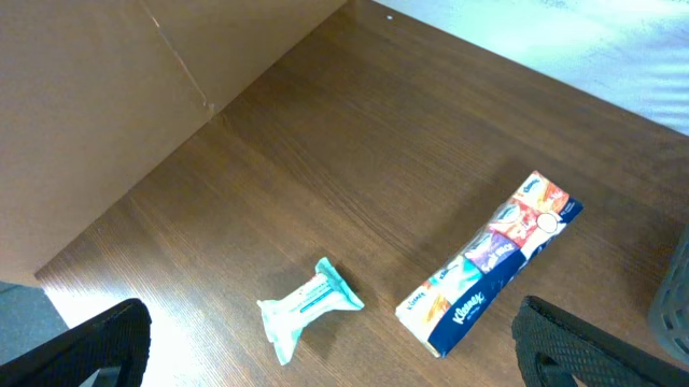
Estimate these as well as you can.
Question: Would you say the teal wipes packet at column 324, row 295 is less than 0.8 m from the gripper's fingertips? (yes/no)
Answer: Yes.

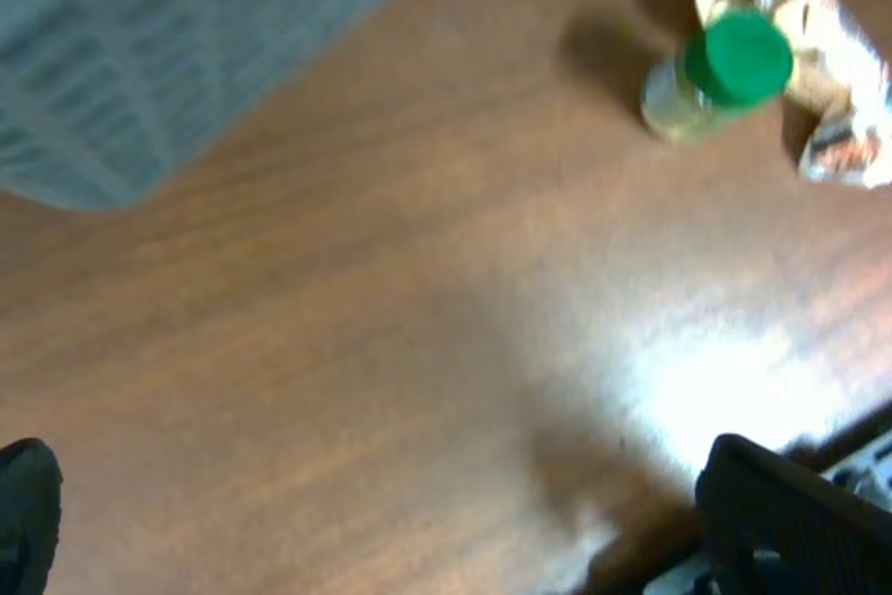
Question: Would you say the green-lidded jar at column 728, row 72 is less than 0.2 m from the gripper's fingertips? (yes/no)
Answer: No.

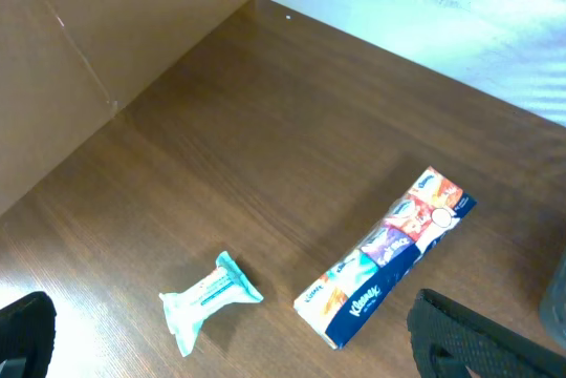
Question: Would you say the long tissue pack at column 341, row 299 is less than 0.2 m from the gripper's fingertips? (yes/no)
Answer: No.

